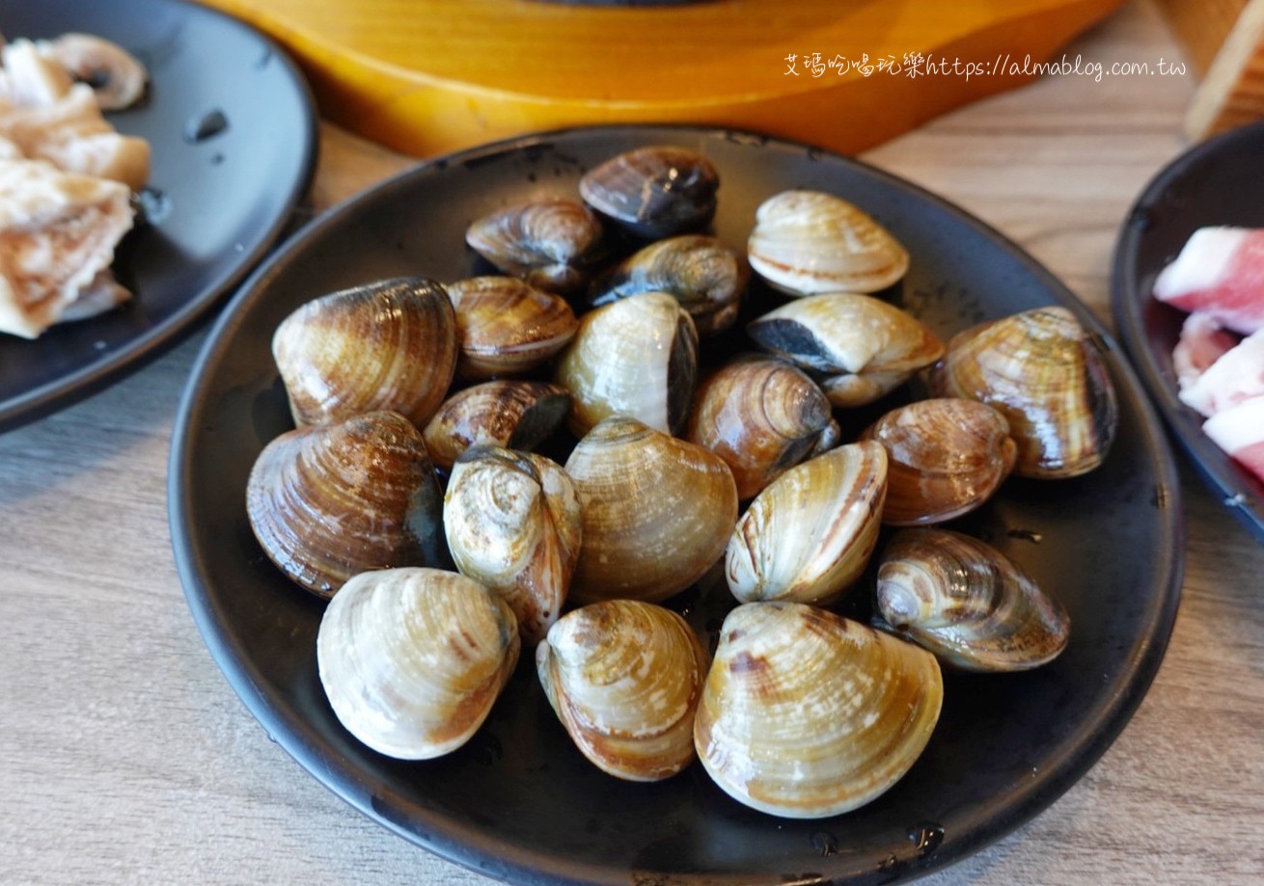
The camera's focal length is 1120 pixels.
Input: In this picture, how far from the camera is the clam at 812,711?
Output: About 7.6in
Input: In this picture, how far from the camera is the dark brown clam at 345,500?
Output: About 8.6in
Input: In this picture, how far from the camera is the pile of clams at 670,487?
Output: About 8.7in
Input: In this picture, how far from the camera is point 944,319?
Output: About 11.2in
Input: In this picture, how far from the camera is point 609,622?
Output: About 7.9in
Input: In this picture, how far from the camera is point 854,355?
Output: About 9.5in
